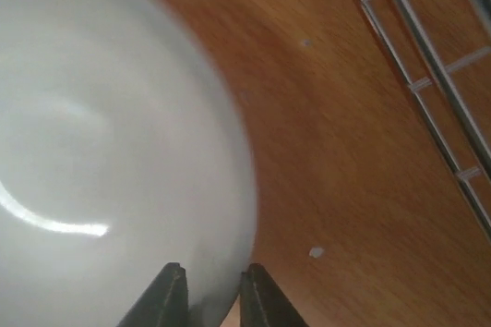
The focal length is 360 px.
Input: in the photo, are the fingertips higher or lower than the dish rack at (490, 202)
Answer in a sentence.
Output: The fingertips are lower in the photo.
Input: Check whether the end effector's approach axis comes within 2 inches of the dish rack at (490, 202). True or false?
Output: false
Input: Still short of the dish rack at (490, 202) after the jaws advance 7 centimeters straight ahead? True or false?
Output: false
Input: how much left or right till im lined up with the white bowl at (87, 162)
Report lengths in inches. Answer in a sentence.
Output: Taken left-right from the claw, the white bowl at (87, 162) is located 1.8 inches to the left.
